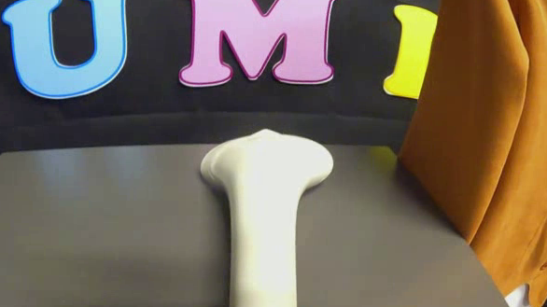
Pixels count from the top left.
> So how far away from us is the garment steamer at pixel [262, 263] in this picture?
1) 34 mm 2) 154 mm 3) 72 mm
2
> How far apart, point to point, are the garment steamer at pixel [262, 263] and the grey table at pixel [76, 253]?
1) 309 mm 2) 157 mm 3) 40 mm 4) 80 mm
2
> Which one is closer up, the surface at [481, 249] or the surface at [392, 276]?
1) the surface at [481, 249] 2) the surface at [392, 276]
2
